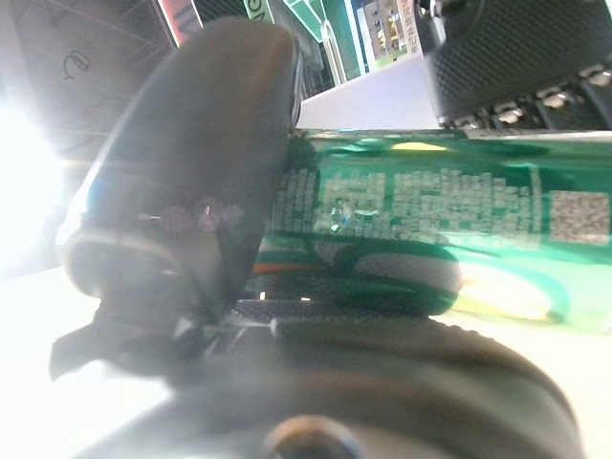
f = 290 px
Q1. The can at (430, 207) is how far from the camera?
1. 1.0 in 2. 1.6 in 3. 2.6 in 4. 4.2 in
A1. 3

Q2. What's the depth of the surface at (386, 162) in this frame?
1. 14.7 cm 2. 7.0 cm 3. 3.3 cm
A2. 2

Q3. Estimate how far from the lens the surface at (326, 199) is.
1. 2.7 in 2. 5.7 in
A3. 1

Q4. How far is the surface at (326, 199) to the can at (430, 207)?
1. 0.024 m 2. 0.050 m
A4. 1

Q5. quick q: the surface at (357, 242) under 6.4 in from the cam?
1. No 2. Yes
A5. 2

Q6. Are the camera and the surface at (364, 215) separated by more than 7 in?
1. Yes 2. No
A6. 2

